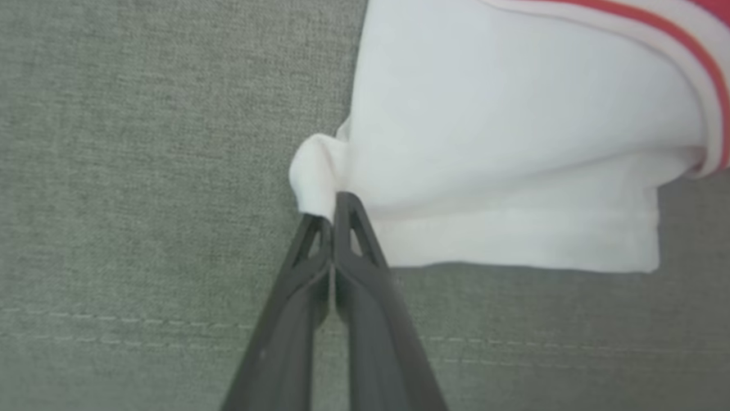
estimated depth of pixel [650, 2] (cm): 11.7
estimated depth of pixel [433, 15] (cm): 12.9
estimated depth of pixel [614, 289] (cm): 13.8
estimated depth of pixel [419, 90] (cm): 12.4
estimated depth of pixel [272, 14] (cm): 12.0
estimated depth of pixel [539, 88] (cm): 12.2
